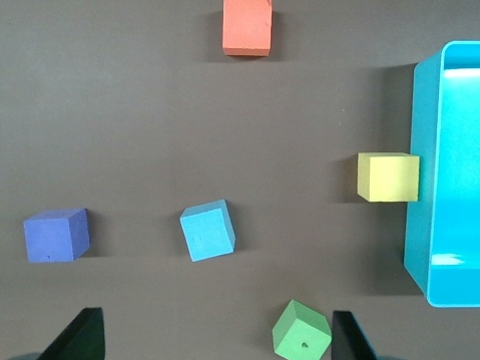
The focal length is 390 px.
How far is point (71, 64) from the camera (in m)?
0.54
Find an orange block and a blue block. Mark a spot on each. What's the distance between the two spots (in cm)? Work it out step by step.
Orange block: at (248, 15), depth ≈ 47.1 cm
Blue block: at (56, 234), depth ≈ 51.6 cm
Gap in the image plane ≈ 37.4 cm
Depth gap = 51.6 − 47.1 = 4.5 cm
Total distance = √(gap in the image plane² + depth gap²) = √(37.4² + 4.5²) = 37.7 cm
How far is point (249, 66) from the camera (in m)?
0.54
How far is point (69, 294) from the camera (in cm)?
59.2
